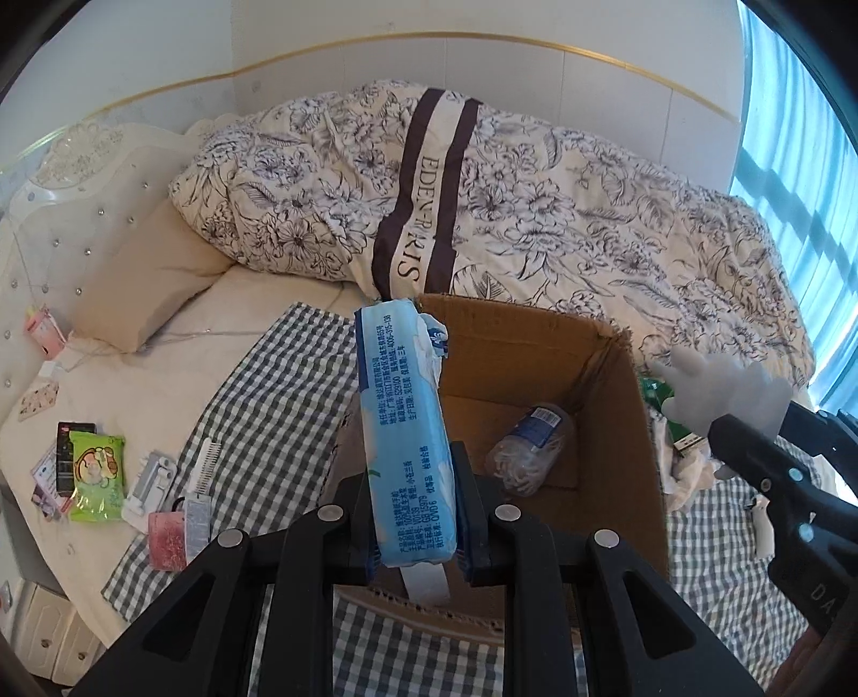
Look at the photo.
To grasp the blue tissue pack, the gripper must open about 2.0cm.
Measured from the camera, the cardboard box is 34.8cm away.
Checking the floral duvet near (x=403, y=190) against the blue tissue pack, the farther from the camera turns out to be the floral duvet.
